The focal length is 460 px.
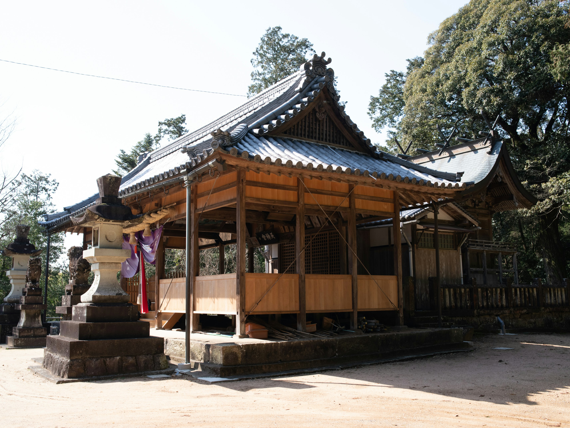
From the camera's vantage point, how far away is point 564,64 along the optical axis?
65.2 feet

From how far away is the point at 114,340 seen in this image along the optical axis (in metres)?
7.69

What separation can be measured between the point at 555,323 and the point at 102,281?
16.9 meters

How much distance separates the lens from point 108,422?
4878mm

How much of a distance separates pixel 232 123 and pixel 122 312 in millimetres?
6224

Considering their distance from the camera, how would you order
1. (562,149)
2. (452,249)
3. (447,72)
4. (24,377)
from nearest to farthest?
(24,377)
(452,249)
(562,149)
(447,72)

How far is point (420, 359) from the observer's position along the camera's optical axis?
1034 centimetres

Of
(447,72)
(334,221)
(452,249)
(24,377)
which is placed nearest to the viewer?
(24,377)

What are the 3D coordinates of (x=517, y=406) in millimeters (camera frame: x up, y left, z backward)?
(-2478, -2993, -6030)

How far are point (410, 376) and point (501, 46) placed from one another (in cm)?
2128

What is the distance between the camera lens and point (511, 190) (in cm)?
1770

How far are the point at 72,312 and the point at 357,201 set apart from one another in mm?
6773

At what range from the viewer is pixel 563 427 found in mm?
5077

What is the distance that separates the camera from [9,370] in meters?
8.71

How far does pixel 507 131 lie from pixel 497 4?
21.4 feet

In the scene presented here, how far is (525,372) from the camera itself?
28.5 ft

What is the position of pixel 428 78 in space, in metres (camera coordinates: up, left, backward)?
(7.89, -8.38, -27.24)

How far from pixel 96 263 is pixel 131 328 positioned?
1.38 meters

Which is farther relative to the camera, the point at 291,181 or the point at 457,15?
the point at 457,15

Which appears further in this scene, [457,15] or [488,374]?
[457,15]

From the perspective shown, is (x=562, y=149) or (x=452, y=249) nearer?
(x=452, y=249)

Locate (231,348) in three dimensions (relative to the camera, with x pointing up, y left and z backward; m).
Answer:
(-2.29, 0.92, -7.92)

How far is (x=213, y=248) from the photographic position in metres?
29.3
